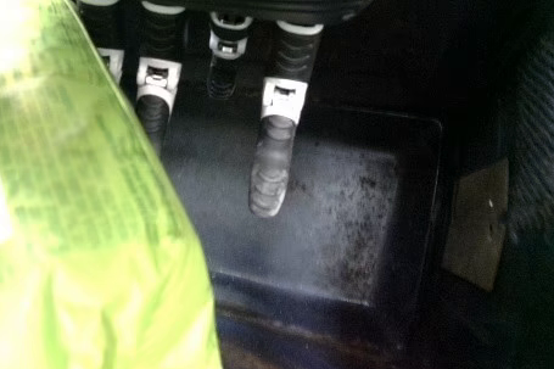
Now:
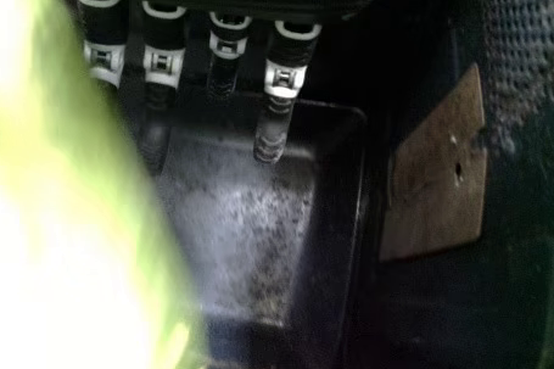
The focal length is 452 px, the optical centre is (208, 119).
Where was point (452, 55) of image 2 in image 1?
[497, 133]
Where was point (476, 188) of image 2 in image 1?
[496, 253]
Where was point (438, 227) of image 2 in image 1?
[475, 265]
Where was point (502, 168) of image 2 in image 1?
[509, 251]
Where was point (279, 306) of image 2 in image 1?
[365, 287]
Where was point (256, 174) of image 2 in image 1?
[347, 175]
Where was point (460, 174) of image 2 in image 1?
[491, 234]
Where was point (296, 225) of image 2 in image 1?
[381, 220]
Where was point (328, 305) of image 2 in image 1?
[404, 289]
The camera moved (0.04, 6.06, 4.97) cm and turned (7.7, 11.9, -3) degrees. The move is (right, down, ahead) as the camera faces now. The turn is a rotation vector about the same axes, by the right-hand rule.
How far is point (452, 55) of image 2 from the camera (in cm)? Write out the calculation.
Same point in image 1: (497, 133)
Lens distortion: too large to triangulate
Estimated depth ≈ 15.0 cm
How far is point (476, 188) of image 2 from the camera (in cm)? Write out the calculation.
Same point in image 1: (496, 253)
Lens distortion: too large to triangulate
Estimated depth ≈ 11.7 cm
